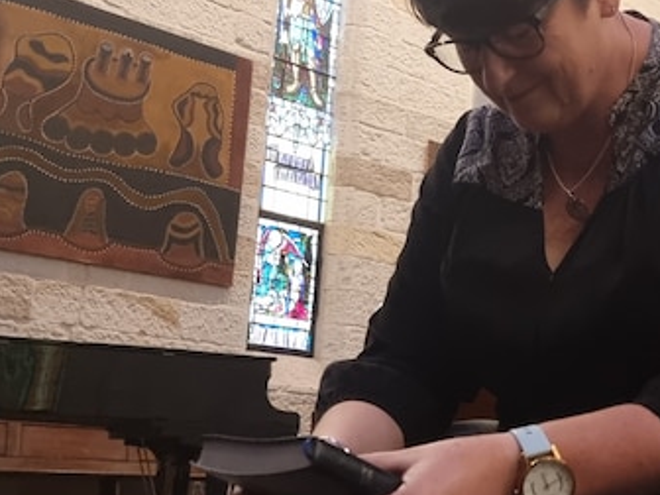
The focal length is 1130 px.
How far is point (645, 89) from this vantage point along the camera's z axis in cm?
122

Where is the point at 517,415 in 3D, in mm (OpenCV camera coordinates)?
(218, 194, 1290)

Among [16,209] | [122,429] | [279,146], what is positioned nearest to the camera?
[122,429]

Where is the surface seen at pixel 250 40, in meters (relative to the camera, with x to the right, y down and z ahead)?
(-0.55, -1.47, 8.07)

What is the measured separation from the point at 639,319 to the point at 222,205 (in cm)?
670

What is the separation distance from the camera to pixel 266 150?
8218mm

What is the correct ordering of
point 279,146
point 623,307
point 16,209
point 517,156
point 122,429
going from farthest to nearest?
point 279,146, point 16,209, point 122,429, point 517,156, point 623,307

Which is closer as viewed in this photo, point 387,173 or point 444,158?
point 444,158

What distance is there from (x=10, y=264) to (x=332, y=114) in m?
2.78

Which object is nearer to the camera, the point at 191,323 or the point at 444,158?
the point at 444,158

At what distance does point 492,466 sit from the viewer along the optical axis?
0.94 metres

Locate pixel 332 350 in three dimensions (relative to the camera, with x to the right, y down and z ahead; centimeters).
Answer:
(3, 75, 820)

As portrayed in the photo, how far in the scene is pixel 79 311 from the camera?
7079 mm

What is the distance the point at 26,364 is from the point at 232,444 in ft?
12.8

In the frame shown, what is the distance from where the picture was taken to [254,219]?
7924 millimetres

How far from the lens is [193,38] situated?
306 inches

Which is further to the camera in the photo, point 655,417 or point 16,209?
point 16,209

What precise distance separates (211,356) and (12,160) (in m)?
2.48

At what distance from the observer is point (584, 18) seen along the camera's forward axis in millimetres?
1184

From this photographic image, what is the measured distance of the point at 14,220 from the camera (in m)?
6.85

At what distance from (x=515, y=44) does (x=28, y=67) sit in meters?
6.21

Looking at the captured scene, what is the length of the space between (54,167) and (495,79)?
20.1 feet

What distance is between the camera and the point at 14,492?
672 cm
